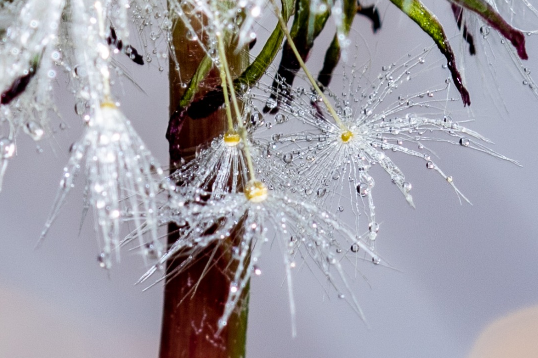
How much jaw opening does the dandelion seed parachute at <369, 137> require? Around 0.011 m.
